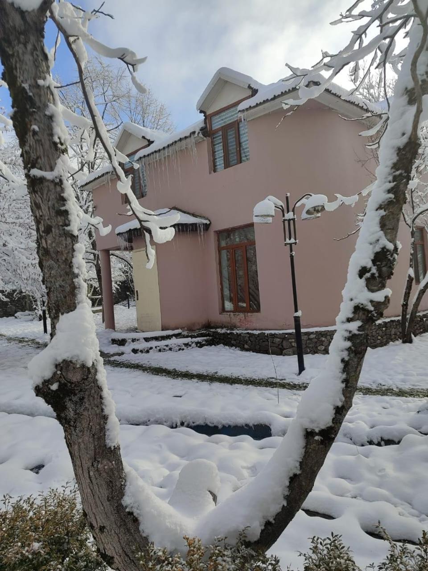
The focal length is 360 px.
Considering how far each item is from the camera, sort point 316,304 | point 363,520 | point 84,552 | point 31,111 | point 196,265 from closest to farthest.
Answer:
point 31,111 < point 84,552 < point 363,520 < point 316,304 < point 196,265

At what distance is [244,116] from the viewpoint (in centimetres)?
852

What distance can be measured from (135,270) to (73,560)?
926cm

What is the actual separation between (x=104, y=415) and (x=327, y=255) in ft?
24.4

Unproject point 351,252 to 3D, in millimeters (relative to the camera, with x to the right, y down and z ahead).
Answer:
(3205, -774, 8320)

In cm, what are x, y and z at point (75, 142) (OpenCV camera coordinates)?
(-88, -91, 228)

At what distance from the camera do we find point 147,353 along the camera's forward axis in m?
9.34

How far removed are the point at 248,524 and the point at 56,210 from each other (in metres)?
1.84

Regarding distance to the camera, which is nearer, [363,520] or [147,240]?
[147,240]

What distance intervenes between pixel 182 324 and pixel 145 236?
793 cm

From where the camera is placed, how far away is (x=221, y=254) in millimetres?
9898

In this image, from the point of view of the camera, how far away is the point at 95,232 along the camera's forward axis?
15.1 metres

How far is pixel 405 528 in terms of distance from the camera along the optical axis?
243 cm

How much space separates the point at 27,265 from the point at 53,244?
27.1ft

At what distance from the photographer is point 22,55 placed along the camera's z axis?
1545mm

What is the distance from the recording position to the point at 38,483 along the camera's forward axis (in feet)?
10.7

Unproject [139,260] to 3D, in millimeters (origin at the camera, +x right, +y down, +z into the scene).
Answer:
(-2240, -742, 10711)

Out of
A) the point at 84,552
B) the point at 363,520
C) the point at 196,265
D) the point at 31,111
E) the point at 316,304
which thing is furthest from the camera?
the point at 196,265

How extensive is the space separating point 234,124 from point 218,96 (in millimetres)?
948

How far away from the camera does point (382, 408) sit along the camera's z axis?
4574 mm

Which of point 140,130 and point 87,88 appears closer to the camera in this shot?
point 87,88

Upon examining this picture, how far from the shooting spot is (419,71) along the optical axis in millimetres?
1793

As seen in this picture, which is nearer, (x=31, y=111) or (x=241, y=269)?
(x=31, y=111)
